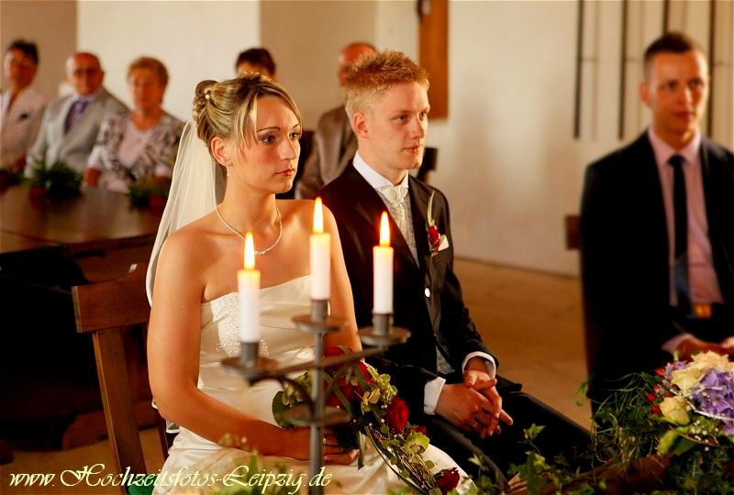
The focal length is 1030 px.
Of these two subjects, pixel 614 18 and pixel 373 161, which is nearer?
pixel 373 161

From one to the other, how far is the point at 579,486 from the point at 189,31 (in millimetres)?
7555

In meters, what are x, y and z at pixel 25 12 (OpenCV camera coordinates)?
(-3.71, -2.55, 11.12)

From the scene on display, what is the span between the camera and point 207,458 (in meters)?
2.29

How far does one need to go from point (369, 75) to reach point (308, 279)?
25.9 inches

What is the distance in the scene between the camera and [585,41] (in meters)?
7.68

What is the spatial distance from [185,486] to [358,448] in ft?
1.25

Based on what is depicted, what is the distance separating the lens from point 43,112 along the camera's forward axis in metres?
8.38

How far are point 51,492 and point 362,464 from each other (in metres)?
1.98

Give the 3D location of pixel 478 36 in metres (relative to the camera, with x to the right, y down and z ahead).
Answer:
(0.92, -1.75, 8.47)

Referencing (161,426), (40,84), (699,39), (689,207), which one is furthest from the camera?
(40,84)

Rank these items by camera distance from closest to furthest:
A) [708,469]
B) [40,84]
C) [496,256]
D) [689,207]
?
[708,469]
[689,207]
[496,256]
[40,84]

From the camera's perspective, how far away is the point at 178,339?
224 cm

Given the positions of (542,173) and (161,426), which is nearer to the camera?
(161,426)

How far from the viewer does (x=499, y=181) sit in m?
8.52

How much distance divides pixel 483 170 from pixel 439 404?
6.03 meters

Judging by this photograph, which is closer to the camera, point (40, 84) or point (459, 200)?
point (459, 200)

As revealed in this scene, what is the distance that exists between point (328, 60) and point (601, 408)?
686cm

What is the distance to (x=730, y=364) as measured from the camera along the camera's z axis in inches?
87.7

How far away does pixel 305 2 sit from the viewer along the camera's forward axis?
8.49m

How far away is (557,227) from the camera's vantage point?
26.2 feet

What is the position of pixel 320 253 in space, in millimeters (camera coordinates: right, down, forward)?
(-70, 9, 1548)

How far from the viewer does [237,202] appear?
8.04 feet
